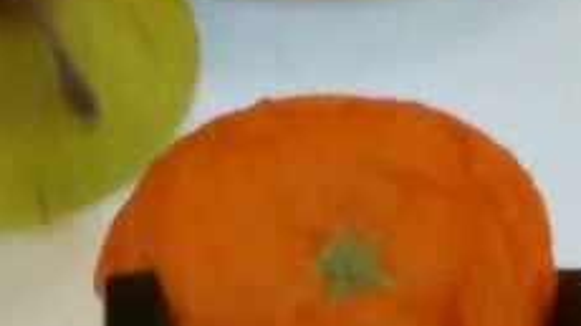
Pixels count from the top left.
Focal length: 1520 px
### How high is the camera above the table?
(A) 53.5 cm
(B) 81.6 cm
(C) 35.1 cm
C

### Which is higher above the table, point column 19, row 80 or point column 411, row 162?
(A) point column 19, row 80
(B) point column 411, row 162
B

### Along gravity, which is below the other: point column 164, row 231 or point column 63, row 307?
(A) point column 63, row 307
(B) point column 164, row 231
A

